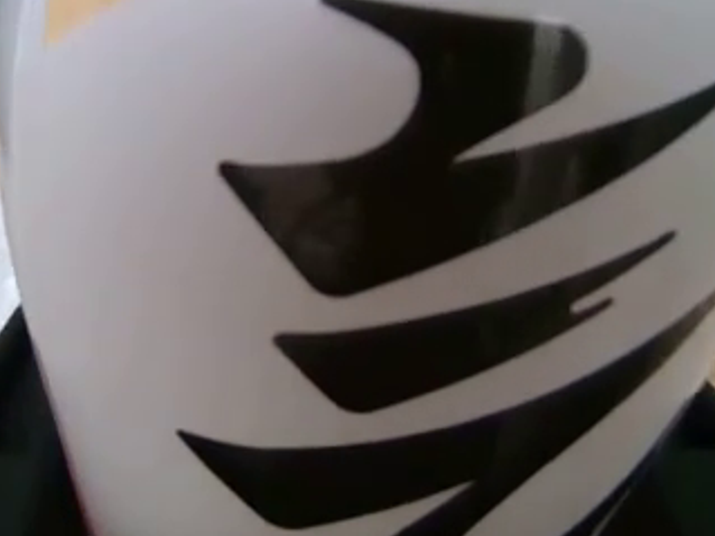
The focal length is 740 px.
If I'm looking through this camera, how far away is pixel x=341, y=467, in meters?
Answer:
Depth: 0.066 m.
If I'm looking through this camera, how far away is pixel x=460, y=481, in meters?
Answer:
Depth: 0.069 m.
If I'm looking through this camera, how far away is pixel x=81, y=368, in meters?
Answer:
Depth: 0.066 m.
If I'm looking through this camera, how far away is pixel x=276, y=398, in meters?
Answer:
Depth: 0.062 m.
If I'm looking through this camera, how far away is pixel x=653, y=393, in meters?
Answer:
Depth: 0.072 m.
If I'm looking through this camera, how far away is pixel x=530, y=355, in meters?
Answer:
Depth: 0.064 m.
